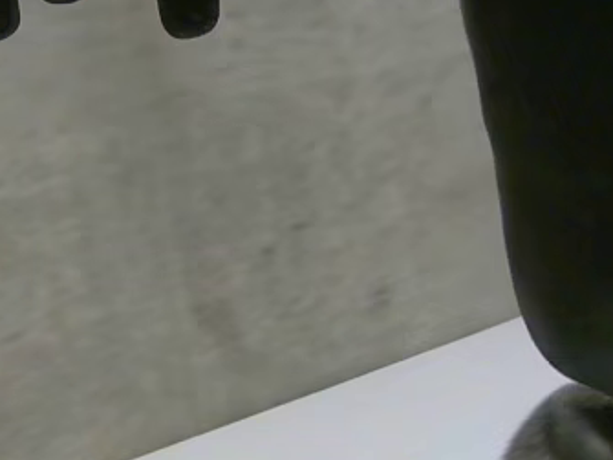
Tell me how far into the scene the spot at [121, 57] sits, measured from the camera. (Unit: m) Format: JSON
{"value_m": 0.624}

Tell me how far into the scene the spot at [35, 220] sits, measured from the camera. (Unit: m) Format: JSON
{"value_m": 0.599}

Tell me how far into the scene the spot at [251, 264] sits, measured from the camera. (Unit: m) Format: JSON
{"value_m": 0.698}

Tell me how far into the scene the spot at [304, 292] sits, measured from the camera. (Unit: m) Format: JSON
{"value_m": 0.727}

